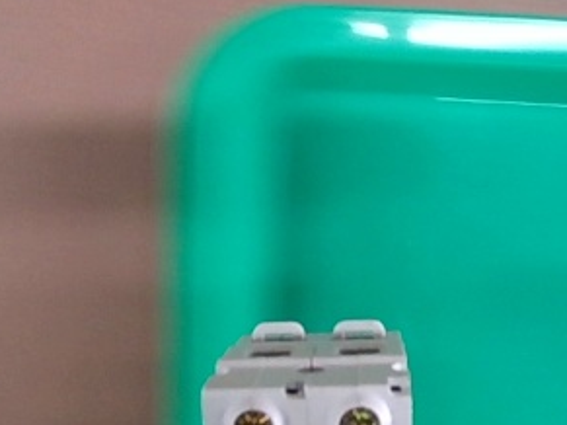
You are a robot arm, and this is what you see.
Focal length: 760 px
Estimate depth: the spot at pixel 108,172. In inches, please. About 9.9 in from the camera.
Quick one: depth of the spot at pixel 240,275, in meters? Estimated at 0.234 m.
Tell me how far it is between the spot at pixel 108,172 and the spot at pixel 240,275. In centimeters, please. The distance is about 5.6 cm.
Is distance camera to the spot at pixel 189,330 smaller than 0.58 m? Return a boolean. true
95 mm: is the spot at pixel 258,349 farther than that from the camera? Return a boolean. true
